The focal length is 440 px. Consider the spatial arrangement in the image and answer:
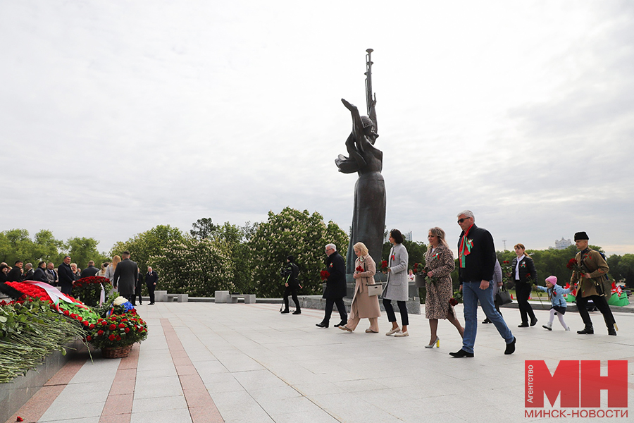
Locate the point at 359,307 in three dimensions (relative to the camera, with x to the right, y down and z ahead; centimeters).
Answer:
(78, 175, 805)

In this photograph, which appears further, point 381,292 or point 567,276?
point 567,276

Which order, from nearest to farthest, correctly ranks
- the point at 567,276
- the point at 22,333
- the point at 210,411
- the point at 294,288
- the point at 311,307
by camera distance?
the point at 210,411 < the point at 22,333 < the point at 294,288 < the point at 311,307 < the point at 567,276

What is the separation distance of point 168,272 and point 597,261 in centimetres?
2665

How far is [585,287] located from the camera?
289 inches

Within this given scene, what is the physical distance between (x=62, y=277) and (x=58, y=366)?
34.1 ft

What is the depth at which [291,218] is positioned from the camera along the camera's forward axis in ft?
85.9

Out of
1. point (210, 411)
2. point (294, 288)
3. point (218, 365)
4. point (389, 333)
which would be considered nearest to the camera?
point (210, 411)

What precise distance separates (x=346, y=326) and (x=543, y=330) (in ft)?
12.1

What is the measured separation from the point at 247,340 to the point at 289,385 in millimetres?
3257

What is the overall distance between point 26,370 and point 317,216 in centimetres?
2421

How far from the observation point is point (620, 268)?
2291 inches

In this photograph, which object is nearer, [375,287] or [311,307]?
[375,287]

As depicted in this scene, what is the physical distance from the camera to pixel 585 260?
24.2 ft

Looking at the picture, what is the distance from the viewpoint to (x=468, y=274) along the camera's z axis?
18.3 ft

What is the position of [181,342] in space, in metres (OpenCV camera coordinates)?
(-2.22, 2.15, 7.18)

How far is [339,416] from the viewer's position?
3.29 meters

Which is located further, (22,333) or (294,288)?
(294,288)

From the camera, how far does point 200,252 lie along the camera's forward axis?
29.6m

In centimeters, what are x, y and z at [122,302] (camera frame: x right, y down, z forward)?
(-276, 129, 620)

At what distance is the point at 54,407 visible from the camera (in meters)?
3.57

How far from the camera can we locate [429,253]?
6.41m

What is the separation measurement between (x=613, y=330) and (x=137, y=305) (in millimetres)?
16590
